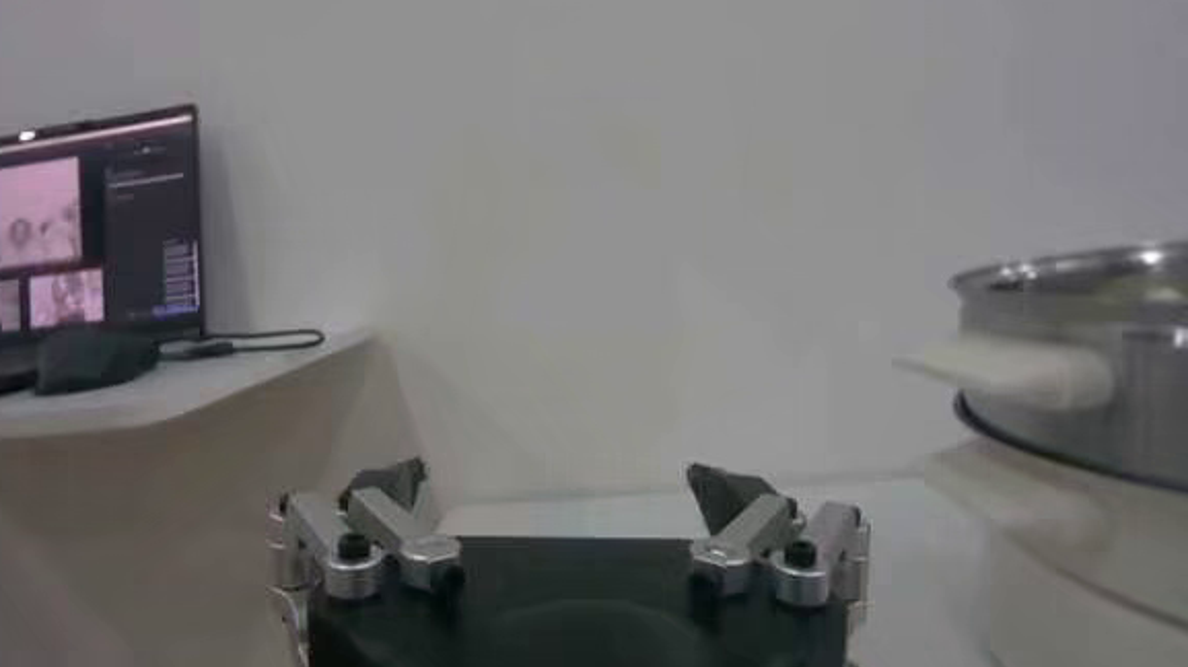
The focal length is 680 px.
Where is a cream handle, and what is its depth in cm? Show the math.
Pixel: (1053, 377)
Edges: (914, 354), (1113, 387)
Size in the image = √((1113 - 914)² + (387 - 354)²) = 202 px
Real size ≈ 8.7 cm
Depth = focal length × real size / size in the image = 680 × 8.7 / 202 = 29.3 cm
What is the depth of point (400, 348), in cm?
73.1
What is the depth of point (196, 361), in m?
0.563
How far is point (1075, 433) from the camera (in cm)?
27.8
